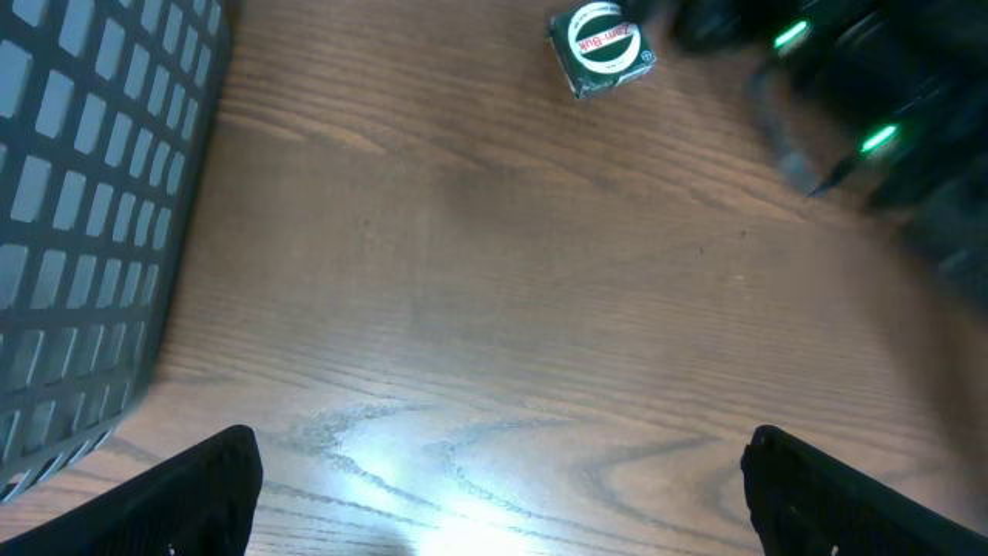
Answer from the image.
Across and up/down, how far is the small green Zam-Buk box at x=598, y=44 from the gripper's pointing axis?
Move the gripper 7.5 cm to the right and 6.5 cm up.
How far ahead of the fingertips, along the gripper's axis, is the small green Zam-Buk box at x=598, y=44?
Looks like 34.5 cm.
